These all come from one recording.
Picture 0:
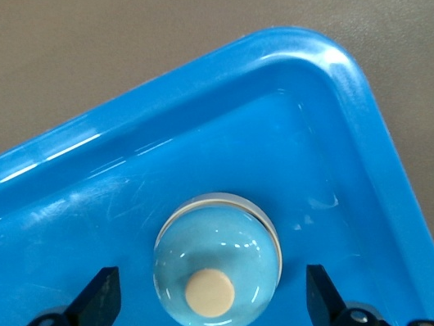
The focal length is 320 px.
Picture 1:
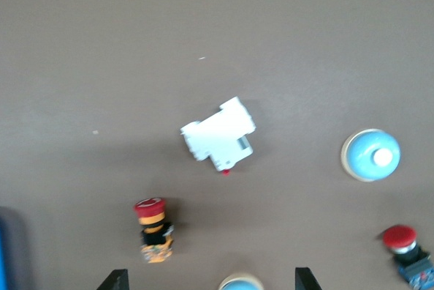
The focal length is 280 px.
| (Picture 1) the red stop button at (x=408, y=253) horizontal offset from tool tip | 22.9cm right. |
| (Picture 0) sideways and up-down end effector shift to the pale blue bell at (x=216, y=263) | 0.3cm right, 1.9cm up. |
